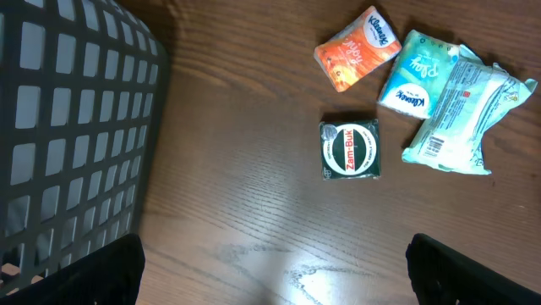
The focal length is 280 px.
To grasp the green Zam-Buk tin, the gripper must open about 6 cm.
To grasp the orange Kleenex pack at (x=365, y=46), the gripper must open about 5 cm.
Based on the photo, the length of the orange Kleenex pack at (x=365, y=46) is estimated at 8 cm.
